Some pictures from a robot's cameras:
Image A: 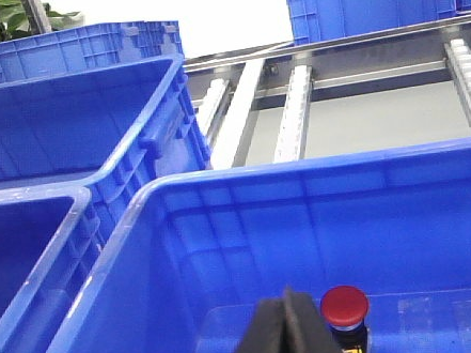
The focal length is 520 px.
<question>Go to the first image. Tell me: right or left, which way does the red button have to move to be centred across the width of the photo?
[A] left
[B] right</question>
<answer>A</answer>
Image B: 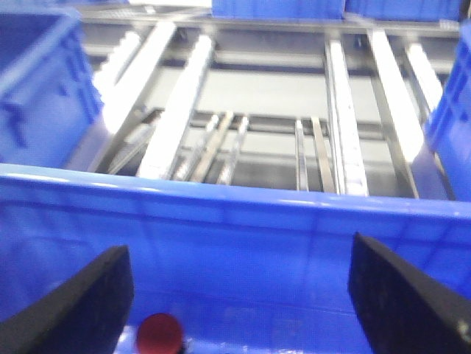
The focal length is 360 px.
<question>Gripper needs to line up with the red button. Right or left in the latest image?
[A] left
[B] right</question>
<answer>A</answer>
